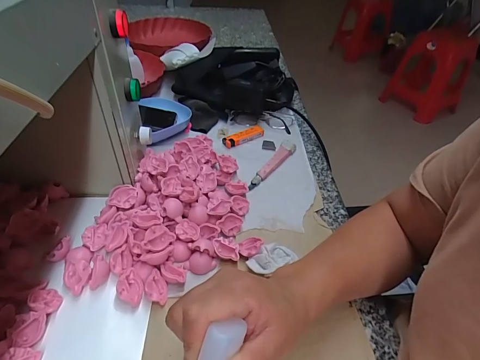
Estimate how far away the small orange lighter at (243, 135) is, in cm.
56.1
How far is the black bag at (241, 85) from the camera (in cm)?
65.9
